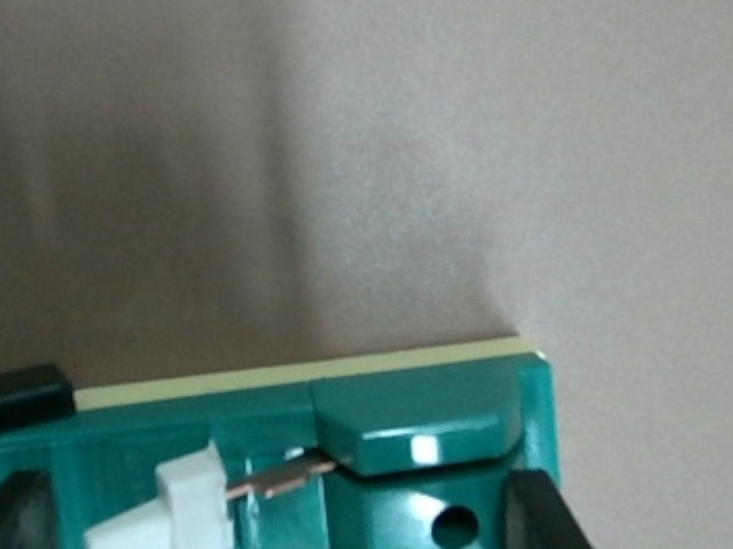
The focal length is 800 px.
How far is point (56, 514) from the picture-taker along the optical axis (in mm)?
157

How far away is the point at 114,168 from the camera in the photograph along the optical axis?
17.8 centimetres

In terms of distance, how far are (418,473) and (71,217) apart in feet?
0.311

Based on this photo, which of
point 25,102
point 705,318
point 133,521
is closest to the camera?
point 133,521

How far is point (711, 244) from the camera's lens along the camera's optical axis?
20.1 cm

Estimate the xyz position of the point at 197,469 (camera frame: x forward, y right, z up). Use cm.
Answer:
(14.5, -3.1, -3.5)

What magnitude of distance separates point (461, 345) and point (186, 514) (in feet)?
0.262

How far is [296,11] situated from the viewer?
179 mm

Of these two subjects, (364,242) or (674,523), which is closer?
(364,242)

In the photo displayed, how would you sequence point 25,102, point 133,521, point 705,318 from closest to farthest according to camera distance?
1. point 133,521
2. point 25,102
3. point 705,318

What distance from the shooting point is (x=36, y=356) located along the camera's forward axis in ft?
0.597

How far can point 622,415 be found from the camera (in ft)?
0.672

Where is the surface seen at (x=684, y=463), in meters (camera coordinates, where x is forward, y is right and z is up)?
(0.209, 0.080, -0.047)

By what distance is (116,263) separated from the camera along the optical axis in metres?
0.181

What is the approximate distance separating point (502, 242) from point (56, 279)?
105 millimetres

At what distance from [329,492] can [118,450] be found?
4.2 cm

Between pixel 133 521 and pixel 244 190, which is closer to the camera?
pixel 133 521

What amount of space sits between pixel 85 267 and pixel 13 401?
0.114ft

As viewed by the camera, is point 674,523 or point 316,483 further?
point 674,523

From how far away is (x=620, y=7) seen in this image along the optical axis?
189 mm

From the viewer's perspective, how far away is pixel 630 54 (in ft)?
0.627

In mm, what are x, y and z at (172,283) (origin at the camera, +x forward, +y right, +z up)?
(184, -45, -2)

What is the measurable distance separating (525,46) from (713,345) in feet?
0.291
